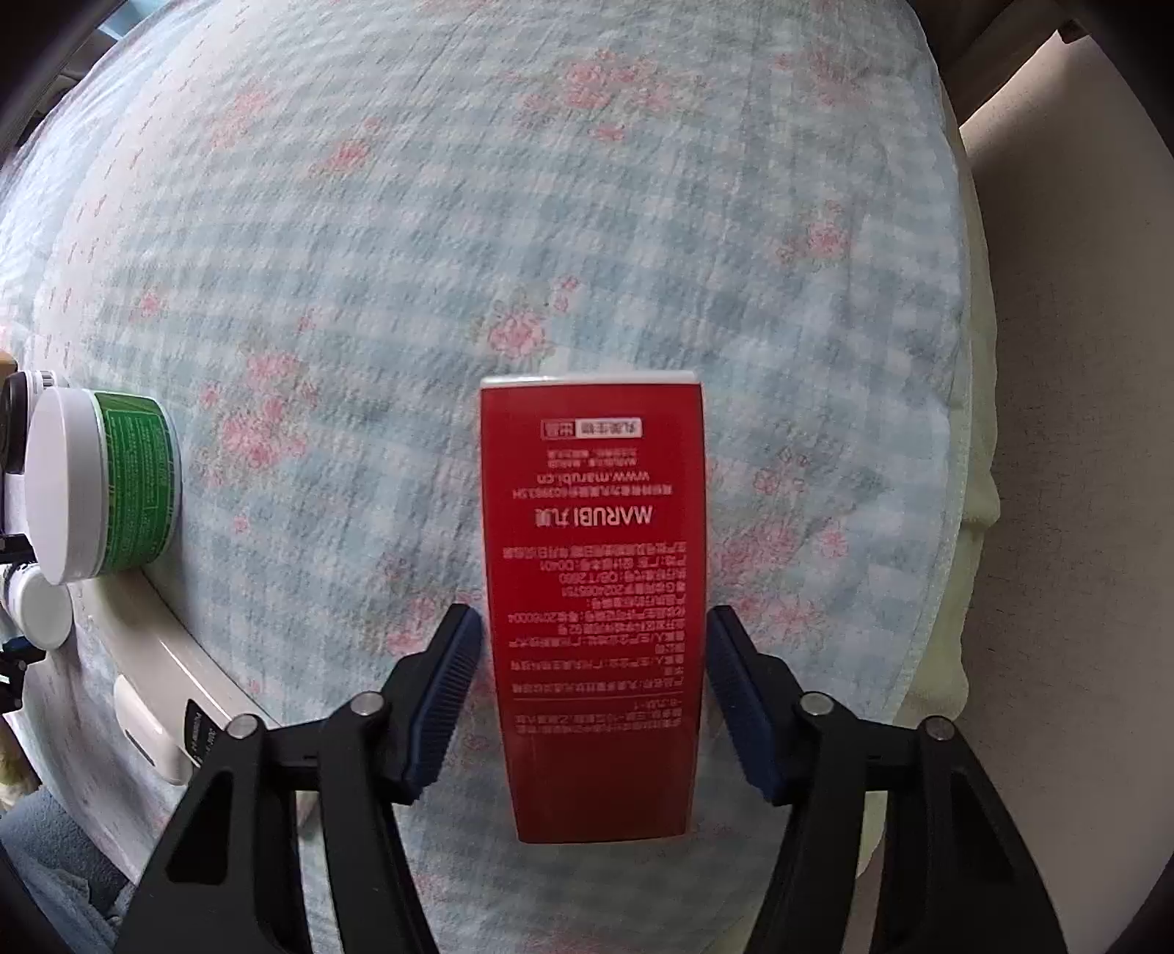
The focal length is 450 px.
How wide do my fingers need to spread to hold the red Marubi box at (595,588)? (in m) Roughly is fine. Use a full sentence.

Measured across, the red Marubi box at (595,588) comes to 0.04 m.

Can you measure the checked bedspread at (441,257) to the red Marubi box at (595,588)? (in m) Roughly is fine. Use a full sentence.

Taking depth into account, the checked bedspread at (441,257) and the red Marubi box at (595,588) are 0.10 m apart.

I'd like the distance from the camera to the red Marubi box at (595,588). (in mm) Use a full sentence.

The depth of the red Marubi box at (595,588) is 80 mm.

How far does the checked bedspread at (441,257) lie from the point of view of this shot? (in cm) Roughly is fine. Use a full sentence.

The estimated depth of the checked bedspread at (441,257) from the camera is 11 cm.

